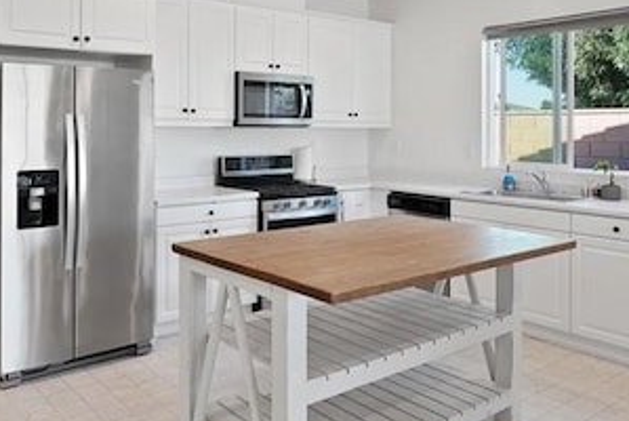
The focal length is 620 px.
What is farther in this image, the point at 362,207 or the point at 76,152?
the point at 362,207

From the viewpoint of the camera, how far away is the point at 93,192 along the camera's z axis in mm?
3400

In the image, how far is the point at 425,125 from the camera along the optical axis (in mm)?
5401

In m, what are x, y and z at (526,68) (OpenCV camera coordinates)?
(1.64, -1.12, 4.83)

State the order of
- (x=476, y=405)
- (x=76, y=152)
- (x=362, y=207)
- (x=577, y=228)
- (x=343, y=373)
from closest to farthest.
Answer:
(x=343, y=373) < (x=476, y=405) < (x=76, y=152) < (x=577, y=228) < (x=362, y=207)

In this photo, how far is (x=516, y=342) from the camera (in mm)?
2983

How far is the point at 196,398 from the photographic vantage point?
2.58 m

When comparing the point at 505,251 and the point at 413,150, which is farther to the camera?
the point at 413,150

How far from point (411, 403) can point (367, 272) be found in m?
0.83

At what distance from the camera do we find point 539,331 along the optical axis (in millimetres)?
4272

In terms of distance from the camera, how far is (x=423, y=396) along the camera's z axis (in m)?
2.80

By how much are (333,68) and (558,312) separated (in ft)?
8.00

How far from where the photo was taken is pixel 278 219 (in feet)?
14.5

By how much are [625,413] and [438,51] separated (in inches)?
120

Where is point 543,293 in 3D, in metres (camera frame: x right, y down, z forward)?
(1.43, 0.49, 4.16)

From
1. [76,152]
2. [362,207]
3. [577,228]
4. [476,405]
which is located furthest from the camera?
[362,207]

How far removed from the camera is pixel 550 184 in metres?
4.68

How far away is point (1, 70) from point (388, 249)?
7.08 feet

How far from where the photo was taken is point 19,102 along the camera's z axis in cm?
307

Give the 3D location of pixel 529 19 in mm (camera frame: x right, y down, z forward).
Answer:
(1592, -1438, 4589)

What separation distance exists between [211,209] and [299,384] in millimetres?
2174

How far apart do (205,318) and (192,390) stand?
28cm

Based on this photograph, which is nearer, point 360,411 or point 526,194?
point 360,411
